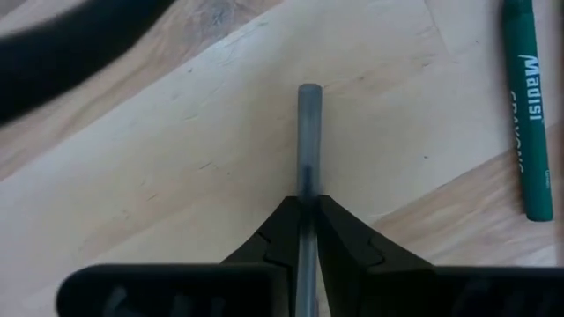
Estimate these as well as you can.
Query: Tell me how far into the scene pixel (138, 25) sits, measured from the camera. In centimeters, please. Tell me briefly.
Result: The depth of pixel (138, 25) is 9.1 centimeters.
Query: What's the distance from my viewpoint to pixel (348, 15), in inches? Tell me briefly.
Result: In camera coordinates, pixel (348, 15) has a depth of 3.6 inches.
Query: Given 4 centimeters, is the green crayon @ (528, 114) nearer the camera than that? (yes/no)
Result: no
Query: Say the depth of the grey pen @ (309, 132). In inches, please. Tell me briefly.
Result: Measured from the camera, the grey pen @ (309, 132) is 3.9 inches away.
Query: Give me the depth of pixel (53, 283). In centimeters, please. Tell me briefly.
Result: Along the camera's viewing axis, pixel (53, 283) is 10.9 centimeters out.
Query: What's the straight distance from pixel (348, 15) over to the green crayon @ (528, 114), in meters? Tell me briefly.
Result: Taking depth into account, pixel (348, 15) and the green crayon @ (528, 114) are 0.068 meters apart.
